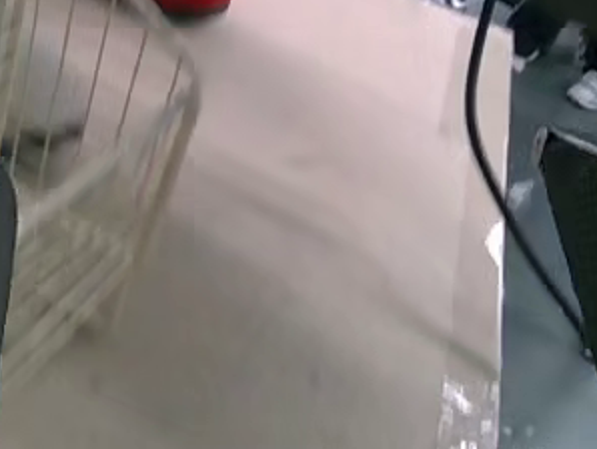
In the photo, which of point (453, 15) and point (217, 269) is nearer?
point (217, 269)

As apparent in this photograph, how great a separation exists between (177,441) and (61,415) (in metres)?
0.037

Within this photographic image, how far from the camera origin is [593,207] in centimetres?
9.4

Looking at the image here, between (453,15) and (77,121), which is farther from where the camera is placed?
(453,15)

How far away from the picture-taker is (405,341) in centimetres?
33.2

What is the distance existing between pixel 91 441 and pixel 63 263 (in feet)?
0.229

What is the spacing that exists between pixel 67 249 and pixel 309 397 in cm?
10.4

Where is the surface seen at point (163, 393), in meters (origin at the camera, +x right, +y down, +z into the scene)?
(-0.045, 0.056, 0.268)

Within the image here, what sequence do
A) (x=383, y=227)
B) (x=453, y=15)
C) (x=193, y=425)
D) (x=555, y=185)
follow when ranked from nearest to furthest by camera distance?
(x=555, y=185)
(x=193, y=425)
(x=383, y=227)
(x=453, y=15)

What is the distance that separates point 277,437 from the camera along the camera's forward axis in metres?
0.273

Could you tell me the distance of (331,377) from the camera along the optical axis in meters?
0.303

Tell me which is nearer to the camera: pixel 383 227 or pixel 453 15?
pixel 383 227

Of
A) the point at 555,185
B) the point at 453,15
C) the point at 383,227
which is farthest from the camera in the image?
the point at 453,15

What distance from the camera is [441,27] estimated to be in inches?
23.83

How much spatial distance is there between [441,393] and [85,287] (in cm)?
14.0

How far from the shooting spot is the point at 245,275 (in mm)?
325

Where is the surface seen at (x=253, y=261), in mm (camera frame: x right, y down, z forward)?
(-19, 15, 333)

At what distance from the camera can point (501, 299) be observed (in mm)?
374

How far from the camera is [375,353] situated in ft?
1.049

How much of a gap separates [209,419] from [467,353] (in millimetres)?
121

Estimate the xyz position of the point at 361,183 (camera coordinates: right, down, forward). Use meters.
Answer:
(0.031, -0.022, 0.405)

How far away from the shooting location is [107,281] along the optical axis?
286 mm

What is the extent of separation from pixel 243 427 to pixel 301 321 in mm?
59
